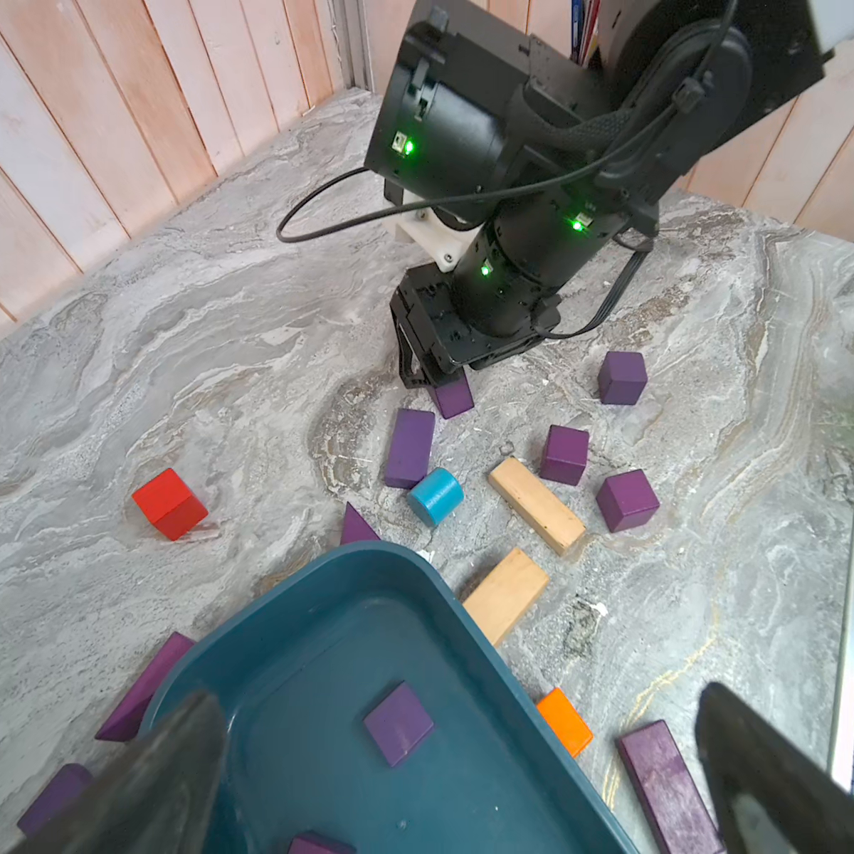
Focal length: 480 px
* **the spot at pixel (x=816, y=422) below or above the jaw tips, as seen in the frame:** Above.
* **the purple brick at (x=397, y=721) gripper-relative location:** Left by 0.035m, down by 0.166m, forward by 0.109m.
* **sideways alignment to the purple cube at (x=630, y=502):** Right by 0.117m.
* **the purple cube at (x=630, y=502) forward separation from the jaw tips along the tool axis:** 0.210m.
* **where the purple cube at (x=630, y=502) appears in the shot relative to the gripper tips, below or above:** Above.
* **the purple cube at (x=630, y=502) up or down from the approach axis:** Down.
